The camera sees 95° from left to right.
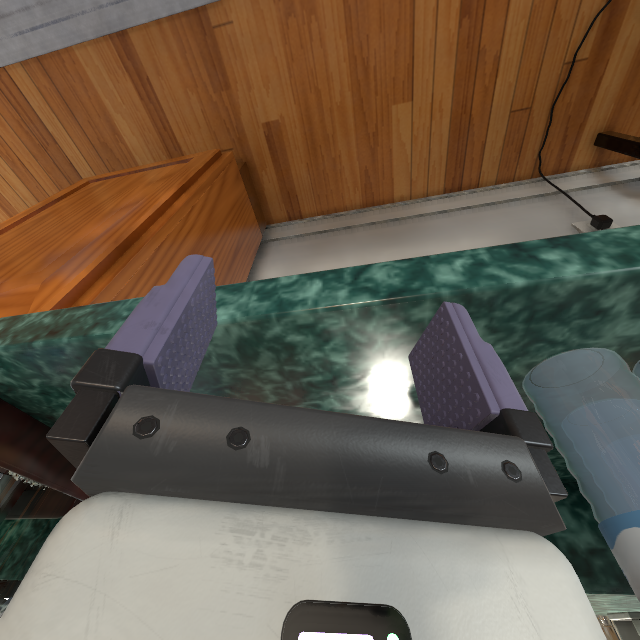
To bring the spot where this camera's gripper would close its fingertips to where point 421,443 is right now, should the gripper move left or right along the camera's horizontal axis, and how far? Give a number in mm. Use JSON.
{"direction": "right", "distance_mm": 21}

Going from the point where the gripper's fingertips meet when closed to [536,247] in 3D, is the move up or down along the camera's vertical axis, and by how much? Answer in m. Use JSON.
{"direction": "up", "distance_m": 0.044}

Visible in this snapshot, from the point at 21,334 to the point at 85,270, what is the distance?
7.65 inches

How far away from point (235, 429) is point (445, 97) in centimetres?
110.5

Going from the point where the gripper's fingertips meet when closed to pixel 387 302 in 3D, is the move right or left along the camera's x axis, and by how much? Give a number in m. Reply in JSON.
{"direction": "right", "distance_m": 0.040}

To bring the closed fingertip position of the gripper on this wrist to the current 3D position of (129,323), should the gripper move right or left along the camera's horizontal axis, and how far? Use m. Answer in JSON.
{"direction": "left", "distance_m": 0.055}

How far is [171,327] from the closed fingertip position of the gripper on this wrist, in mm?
65

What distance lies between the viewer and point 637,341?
19.6cm

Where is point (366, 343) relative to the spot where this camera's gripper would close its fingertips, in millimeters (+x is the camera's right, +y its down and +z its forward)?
(31, 20, 75)

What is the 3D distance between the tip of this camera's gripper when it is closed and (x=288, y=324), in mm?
69

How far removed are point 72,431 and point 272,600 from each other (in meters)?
0.051

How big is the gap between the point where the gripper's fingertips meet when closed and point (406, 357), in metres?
0.109

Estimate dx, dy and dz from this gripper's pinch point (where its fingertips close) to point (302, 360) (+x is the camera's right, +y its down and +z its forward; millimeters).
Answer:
(-15, 34, 90)

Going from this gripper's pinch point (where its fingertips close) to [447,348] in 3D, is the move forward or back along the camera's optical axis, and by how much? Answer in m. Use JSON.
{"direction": "back", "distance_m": 0.018}

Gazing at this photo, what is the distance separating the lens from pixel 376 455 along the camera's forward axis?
0.205 ft

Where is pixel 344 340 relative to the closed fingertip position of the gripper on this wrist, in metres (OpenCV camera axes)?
(0.015, 0.017, 0.073)

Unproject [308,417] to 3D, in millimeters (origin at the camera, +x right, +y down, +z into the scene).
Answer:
(-3, 22, 65)

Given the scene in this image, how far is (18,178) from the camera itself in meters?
1.047

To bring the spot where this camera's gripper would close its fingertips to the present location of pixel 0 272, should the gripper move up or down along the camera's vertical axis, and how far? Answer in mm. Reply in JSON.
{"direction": "up", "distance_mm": 70}

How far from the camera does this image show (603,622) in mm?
2079
